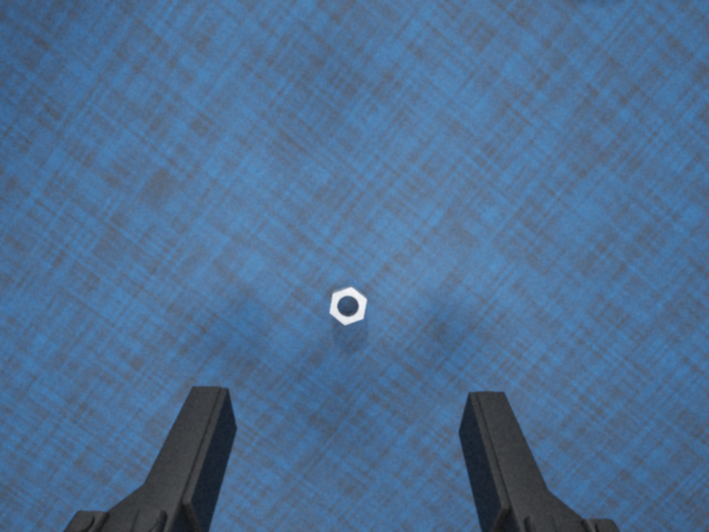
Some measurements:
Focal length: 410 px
Operator: Give the depth of the nut seen at x=351, y=315 relative to the camera. [m]
Robot: 0.199 metres
Operator: Give the depth of pixel x=297, y=99 relative to the camera. [m]
Robot: 0.191 metres
Operator: Give the depth of pixel x=22, y=418 relative to the camera. [m]
Robot: 0.211 metres
Operator: Give the depth of pixel x=20, y=476 relative to the camera. [m]
Robot: 0.215 metres
Operator: Give the depth of pixel x=427, y=243 relative to the camera. [m]
Robot: 0.201 metres
Operator: Give the depth of pixel x=243, y=296 relative to the camera. [m]
Robot: 0.203 metres
Operator: What is the depth value of pixel x=591, y=205 in m?
Robot: 0.199 metres
Operator: Would you say pixel x=352, y=504 sits under 0.4 metres away from the camera?
Robot: Yes
